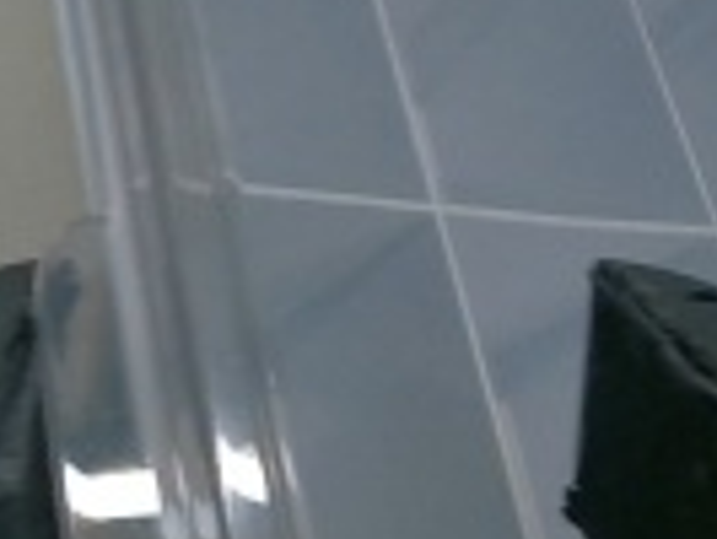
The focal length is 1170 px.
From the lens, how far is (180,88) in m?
0.087

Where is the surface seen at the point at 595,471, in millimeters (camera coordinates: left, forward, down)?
(-20, 102, 17)

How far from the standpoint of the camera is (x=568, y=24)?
0.225 meters

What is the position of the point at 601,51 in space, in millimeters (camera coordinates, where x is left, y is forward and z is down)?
(-45, 227, -41)

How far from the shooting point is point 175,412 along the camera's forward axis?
75mm

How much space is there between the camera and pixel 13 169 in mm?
120

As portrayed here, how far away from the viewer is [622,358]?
9.6 cm

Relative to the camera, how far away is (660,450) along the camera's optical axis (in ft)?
0.294

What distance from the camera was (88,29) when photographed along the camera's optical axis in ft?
0.291

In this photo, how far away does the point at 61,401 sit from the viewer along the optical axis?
0.083 meters

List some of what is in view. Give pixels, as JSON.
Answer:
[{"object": "lid", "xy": [708, 159]}]
